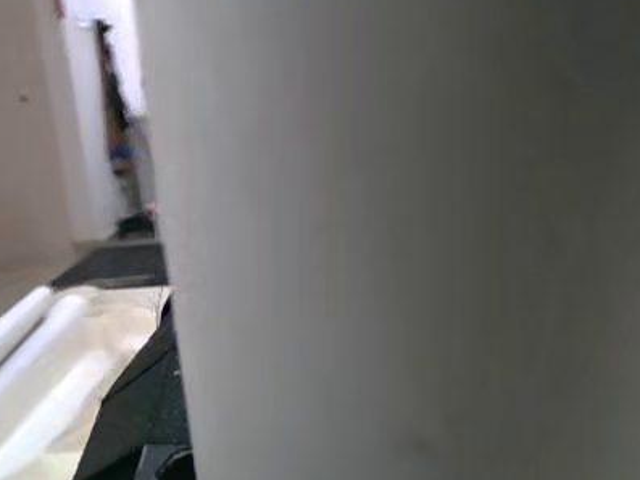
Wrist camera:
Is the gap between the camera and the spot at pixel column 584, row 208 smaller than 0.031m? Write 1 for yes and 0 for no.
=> 0
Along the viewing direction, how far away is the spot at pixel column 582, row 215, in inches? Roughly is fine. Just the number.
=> 2
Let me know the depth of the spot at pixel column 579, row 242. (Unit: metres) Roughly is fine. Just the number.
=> 0.05
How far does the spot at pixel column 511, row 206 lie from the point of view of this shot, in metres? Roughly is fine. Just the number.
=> 0.05
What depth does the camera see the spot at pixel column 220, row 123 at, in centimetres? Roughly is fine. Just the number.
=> 5
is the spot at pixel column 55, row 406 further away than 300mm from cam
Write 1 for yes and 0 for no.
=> 1
